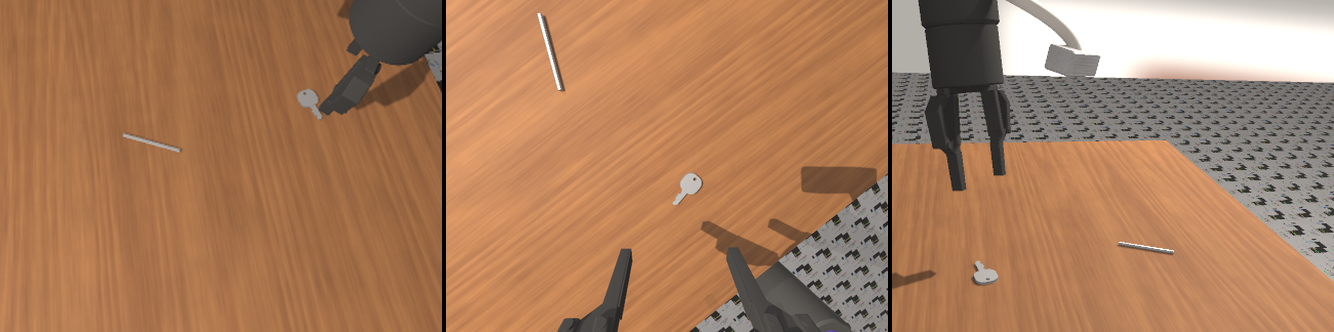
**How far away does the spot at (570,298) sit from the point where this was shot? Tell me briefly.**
Roughly 8.8 in.

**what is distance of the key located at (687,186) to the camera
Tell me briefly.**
Looks like 8.6 in.

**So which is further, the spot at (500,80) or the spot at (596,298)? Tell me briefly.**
The farther one is the spot at (596,298).

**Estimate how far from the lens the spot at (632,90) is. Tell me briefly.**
Estimated at 7.7 in.

